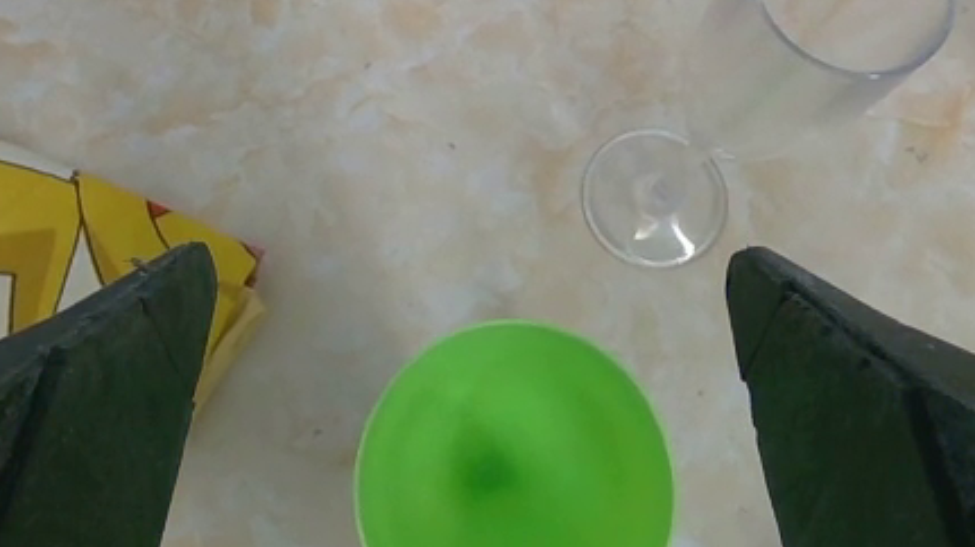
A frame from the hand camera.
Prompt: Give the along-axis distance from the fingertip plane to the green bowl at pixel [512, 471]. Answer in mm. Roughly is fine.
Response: 14mm

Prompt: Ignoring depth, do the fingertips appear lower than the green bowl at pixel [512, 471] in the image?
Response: no

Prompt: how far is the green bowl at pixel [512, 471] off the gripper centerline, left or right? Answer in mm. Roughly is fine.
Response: 12mm right

